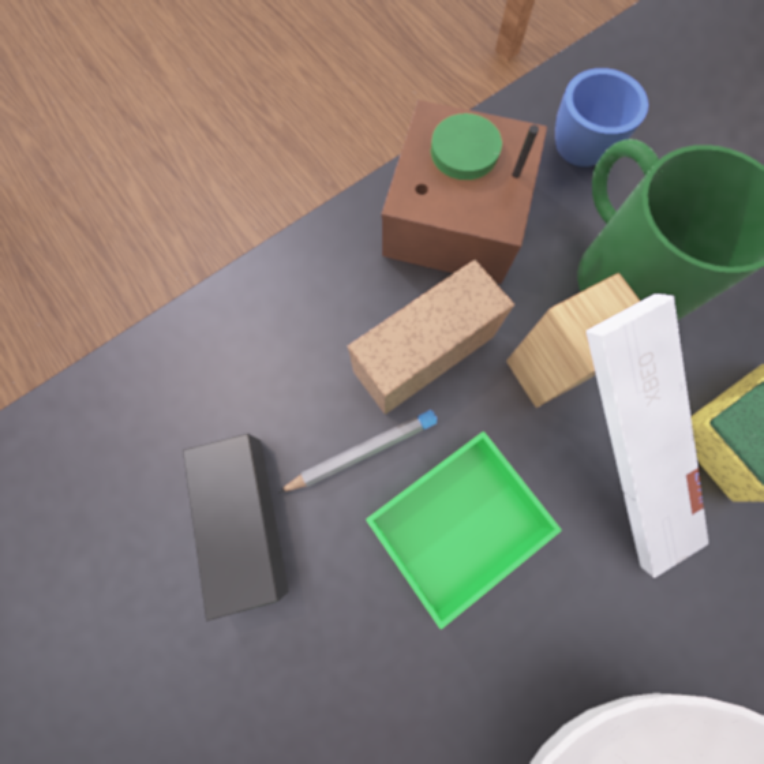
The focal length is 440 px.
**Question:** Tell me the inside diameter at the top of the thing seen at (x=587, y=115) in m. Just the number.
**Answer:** 0.050

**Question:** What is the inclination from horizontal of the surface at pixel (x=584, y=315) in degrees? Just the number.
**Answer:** 0

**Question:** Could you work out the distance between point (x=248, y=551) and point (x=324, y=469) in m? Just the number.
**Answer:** 0.065

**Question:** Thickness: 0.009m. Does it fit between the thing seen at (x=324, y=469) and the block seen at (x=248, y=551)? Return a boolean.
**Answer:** false

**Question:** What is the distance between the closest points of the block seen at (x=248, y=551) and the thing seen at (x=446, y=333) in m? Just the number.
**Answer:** 0.078

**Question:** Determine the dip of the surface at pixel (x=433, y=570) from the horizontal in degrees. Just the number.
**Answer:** 0

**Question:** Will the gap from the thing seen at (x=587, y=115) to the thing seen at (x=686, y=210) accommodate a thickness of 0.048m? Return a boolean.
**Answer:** false

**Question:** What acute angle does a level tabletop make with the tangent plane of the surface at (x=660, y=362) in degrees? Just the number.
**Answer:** 37

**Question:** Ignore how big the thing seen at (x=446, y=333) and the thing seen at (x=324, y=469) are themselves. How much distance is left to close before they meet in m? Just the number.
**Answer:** 0.012

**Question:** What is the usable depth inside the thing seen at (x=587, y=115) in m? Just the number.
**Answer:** 0.036

